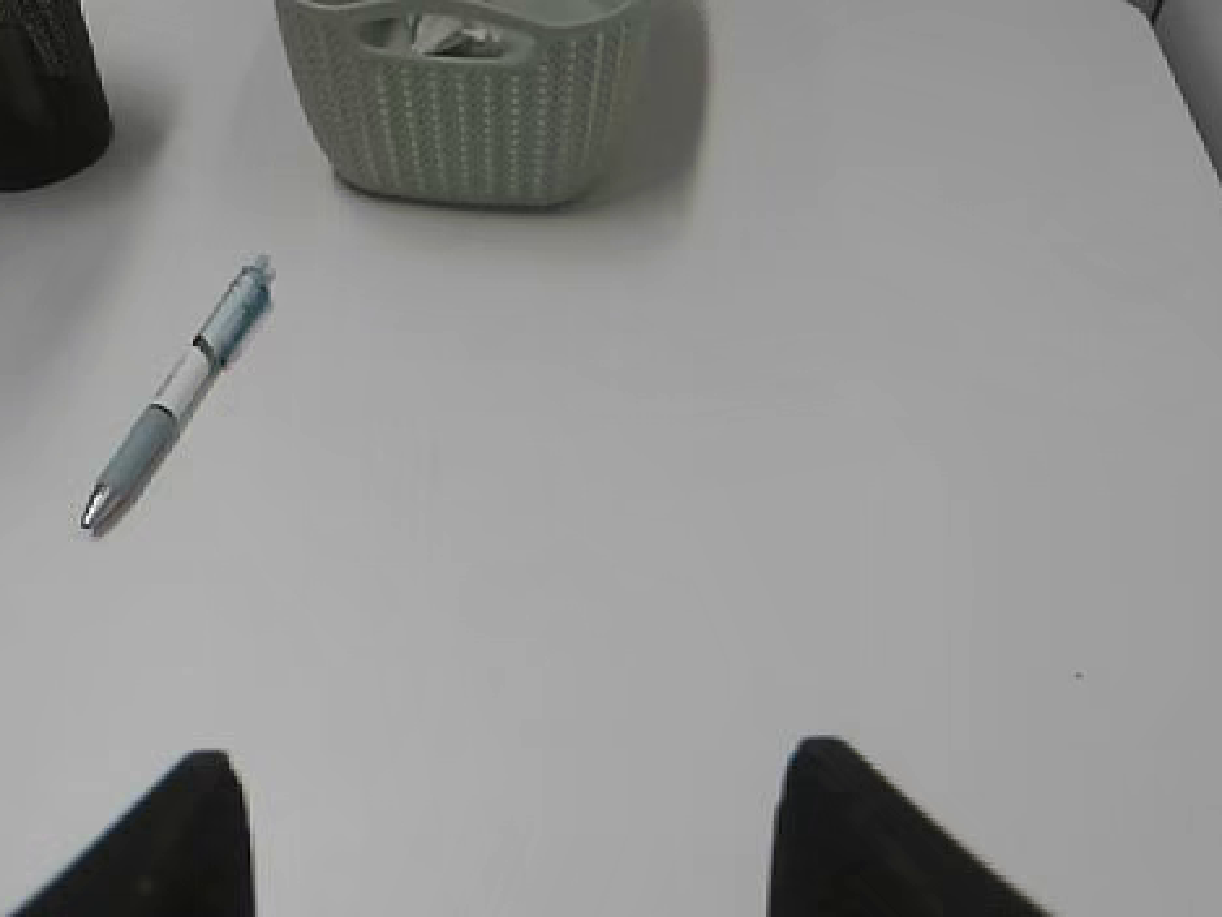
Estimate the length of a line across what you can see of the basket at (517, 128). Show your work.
Actual size ≈ 13.2 cm
Opposite edges: (303, 104), (631, 104)
Size in the image = 631 - 303 = 328 px
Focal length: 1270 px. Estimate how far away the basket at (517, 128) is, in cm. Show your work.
Distance = focal length × actual size / size in the image = 1270 × 13.2 / 328 = 51.1 cm
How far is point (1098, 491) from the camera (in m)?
0.445
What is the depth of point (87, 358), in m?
0.482
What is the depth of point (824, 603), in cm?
41.5
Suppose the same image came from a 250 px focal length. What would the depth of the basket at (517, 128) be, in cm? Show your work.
Distance = focal length × actual size / size in the image = 250 × 13.2 / 328 = 10.1 cm
